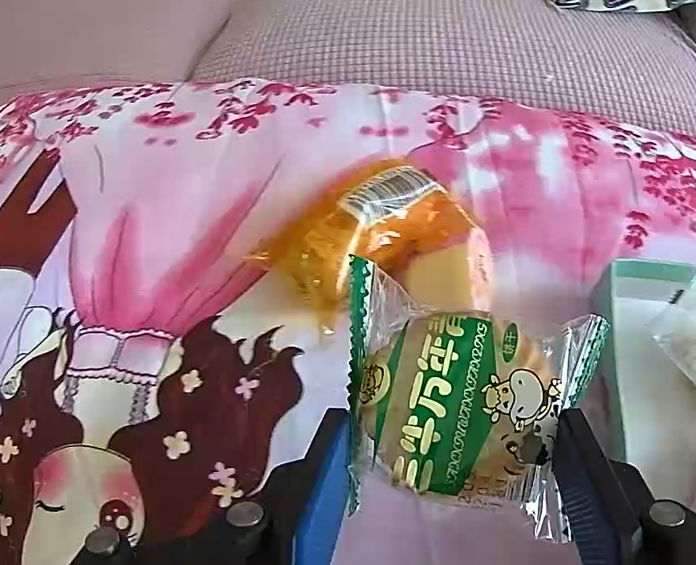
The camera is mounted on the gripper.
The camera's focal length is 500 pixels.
Which is nearest the camera out of the orange packet at (372, 225) and the pink cover at (453, 9)? Reply in plain English.
Answer:
Checking the orange packet at (372, 225) against the pink cover at (453, 9), the one with less depth is the orange packet.
Depth to pixel (691, 365), please. [cm] Reply in plain English.
Answer:
The depth at pixel (691, 365) is 17.5 centimeters.
Is pixel (442, 552) less than 10 centimeters away from where the picture was taken? (Y/N)
Answer:
N
How far is pixel (368, 2) from me, looking through this camera? [cm] Reply in plain English.
Answer:
The z-distance from the camera to pixel (368, 2) is 41.9 centimeters.
Estimate the distance that separates the pink cover at (453, 9) and the orange packet at (372, 225). [cm] Reply in plain English.
Answer:
Between the pink cover at (453, 9) and the orange packet at (372, 225), the distance is 30.4 centimeters.
Range to pixel (216, 30)? [cm] Reply in plain English.
Answer:
In camera coordinates, pixel (216, 30) has a depth of 47.3 centimeters.
Depth to pixel (447, 278), please. [cm] Reply in plain English.
Answer:
The distance from the camera to pixel (447, 278) is 22.2 centimeters.
